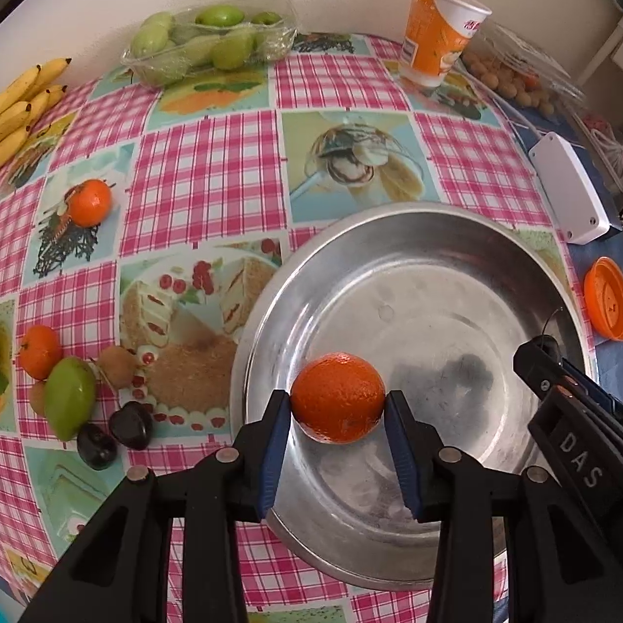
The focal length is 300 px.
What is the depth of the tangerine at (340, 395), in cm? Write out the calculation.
Physical size ≈ 3.7 cm
Edges: (301, 424), (376, 370)
Size in the image = √((376 - 301)² + (424 - 370)²) = 92 px
Depth = focal length × physical size / size in the image = 300 × 3.7 / 92 = 12.1 cm
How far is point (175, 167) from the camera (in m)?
0.185
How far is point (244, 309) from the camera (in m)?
0.171
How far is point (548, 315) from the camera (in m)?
0.177
